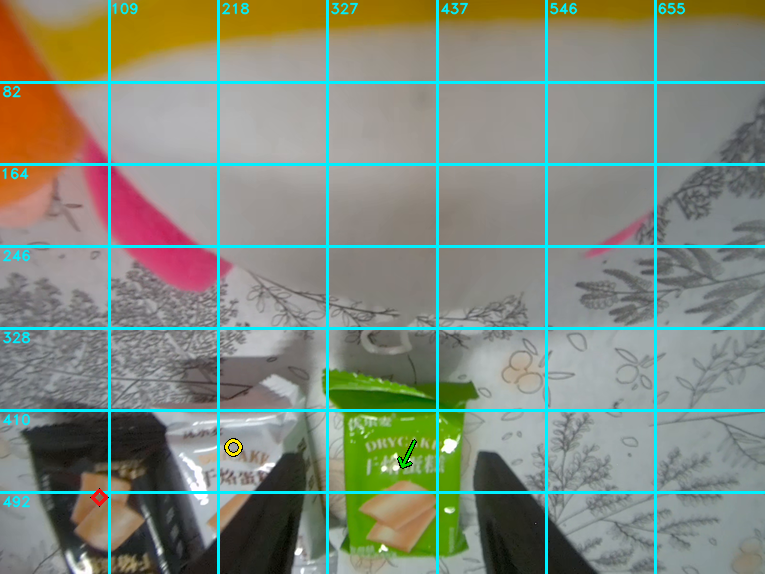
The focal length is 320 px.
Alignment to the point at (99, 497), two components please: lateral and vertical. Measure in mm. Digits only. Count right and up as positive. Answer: -111, -33
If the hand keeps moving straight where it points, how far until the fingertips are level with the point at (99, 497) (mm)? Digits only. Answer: 12
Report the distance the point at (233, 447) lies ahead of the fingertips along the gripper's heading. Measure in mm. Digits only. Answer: 15
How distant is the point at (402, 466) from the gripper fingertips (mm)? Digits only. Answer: 23
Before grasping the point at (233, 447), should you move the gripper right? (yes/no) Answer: no
